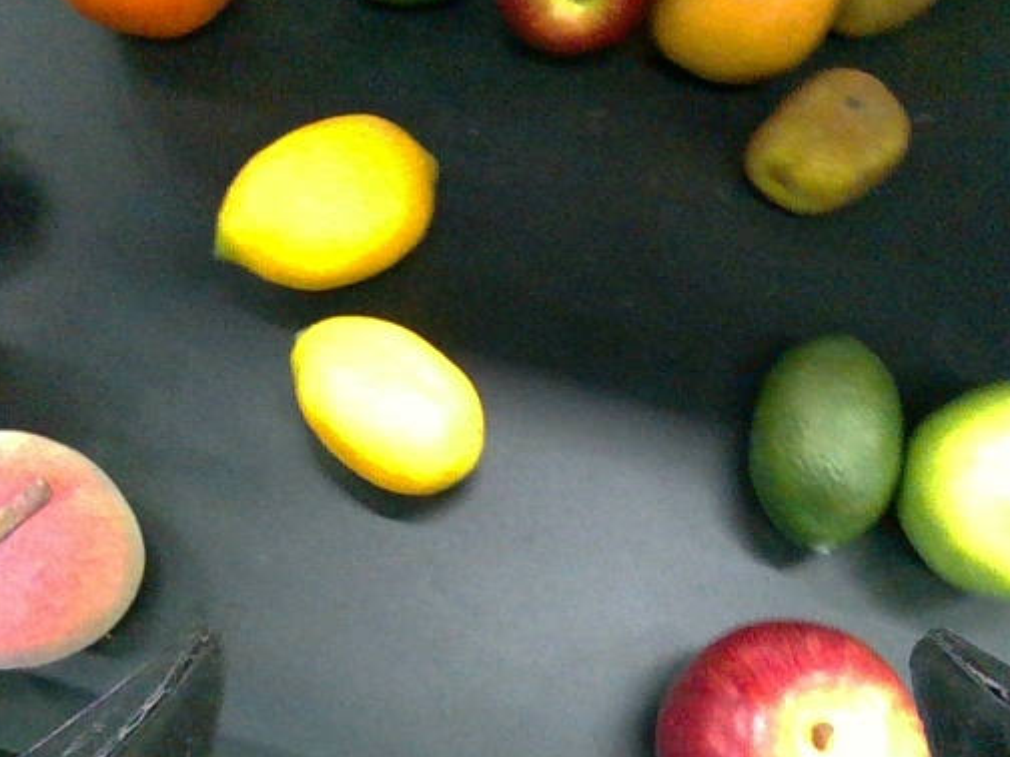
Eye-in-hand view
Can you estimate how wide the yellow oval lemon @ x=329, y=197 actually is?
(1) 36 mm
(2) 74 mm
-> 2
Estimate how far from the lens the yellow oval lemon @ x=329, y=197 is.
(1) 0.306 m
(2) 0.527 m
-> 1
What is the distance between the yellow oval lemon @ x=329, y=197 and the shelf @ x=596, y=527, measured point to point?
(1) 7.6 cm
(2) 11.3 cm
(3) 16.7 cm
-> 3
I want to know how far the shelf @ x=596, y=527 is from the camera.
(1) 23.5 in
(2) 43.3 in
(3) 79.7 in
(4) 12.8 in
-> 4
